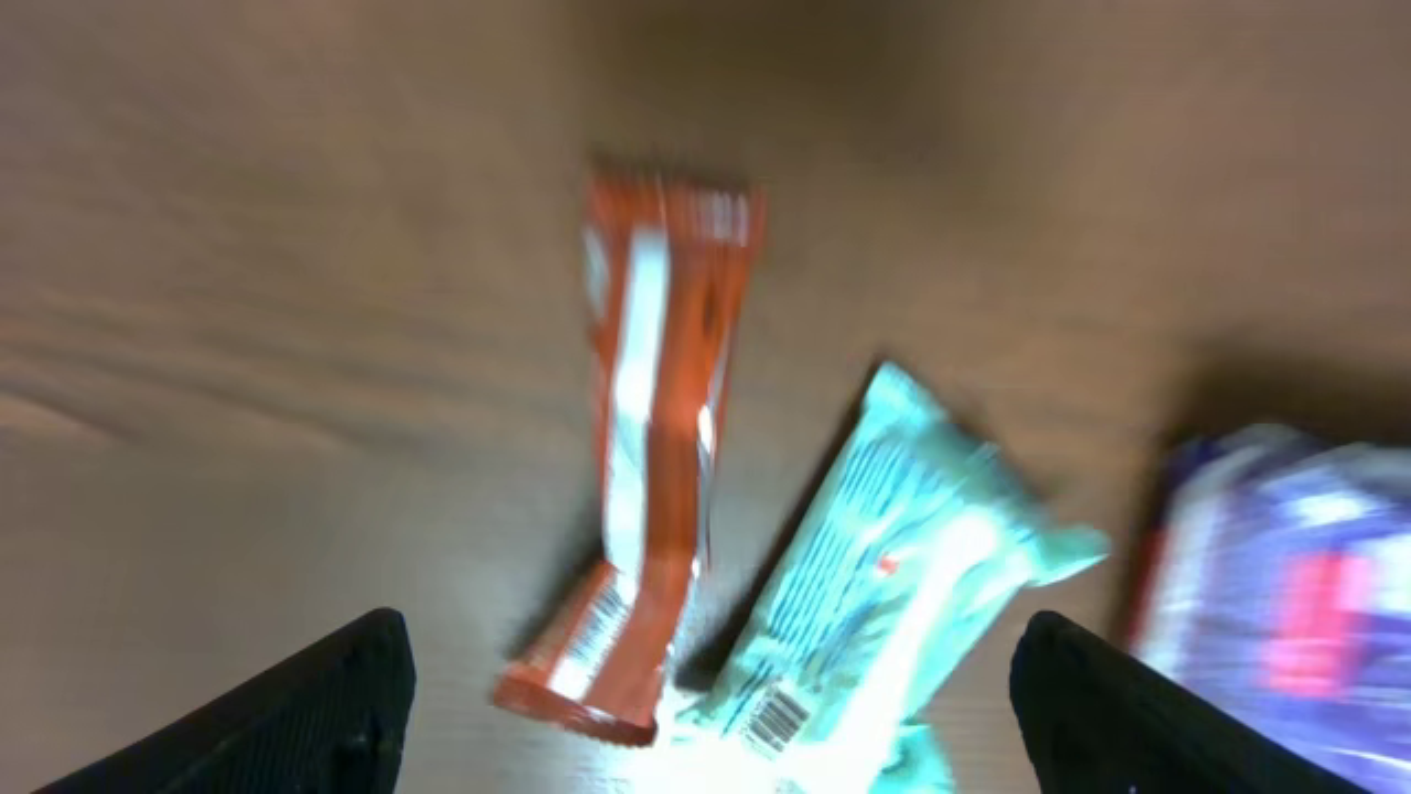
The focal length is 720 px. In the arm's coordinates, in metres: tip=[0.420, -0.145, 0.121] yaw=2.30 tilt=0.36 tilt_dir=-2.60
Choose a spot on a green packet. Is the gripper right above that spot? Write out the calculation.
Green packet: pixel (922, 541)
Spot straight below the gripper: (684, 486)
Offset right in the image ~ 0.064 m
Offset up in the image ~ -0.016 m
Image right, in the arm's axes = (cos(yaw), sin(yaw)) = (cos(2.30), sin(2.30)) = (-0.666, 0.746)
Image up, in the arm's axes = (-sin(yaw), cos(yaw)) = (-0.746, -0.666)
Move = offset right * image right + offset up * image up = 0.064 * (-0.666, 0.746) + (-0.016) * (-0.746, -0.666) = (-0.031, 0.058) m
New position = tip + move = (0.420, -0.145) + (-0.031, 0.058) = (0.389, -0.087) m
Length of the move = sqrt((-0.031)**2 + 0.058**2) = 0.066 m
Lined up (within 0.02 m)? 0.066 >= 0.02, so no
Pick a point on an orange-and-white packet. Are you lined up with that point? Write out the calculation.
Orange-and-white packet: pixel (673, 234)
Spot straight below the gripper: (684, 486)
Offset right in the image ~ -0.003 m
Offset up in the image ~ 0.067 m
Image right, in the arm's axes = (cos(yaw), sin(yaw)) = (cos(2.30), sin(2.30)) = (-0.666, 0.746)
Image up, in the arm's axes = (-sin(yaw), cos(yaw)) = (-0.746, -0.666)
Move = offset right * image right + offset up * image up = -0.003 * (-0.666, 0.746) + 0.067 * (-0.746, -0.666) = (-0.048, -0.047) m
New position = tip + move = (0.420, -0.145) + (-0.048, -0.047) = (0.372, -0.192) m
Length of the move = sqrt((-0.048)**2 + (-0.047)**2) = 0.067 m
Lined up (within 0.02 m)? 0.067 >= 0.02, so no
